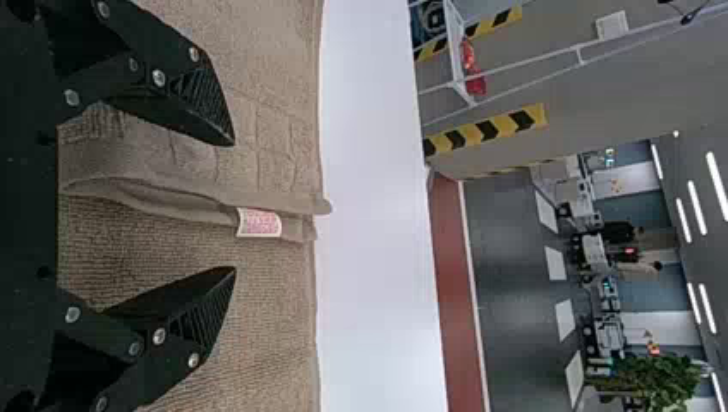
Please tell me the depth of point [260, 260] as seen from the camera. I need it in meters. approximately 0.227 m
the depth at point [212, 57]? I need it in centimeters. approximately 21.3 cm
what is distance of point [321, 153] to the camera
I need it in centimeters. approximately 31.1 cm
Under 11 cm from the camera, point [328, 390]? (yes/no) no
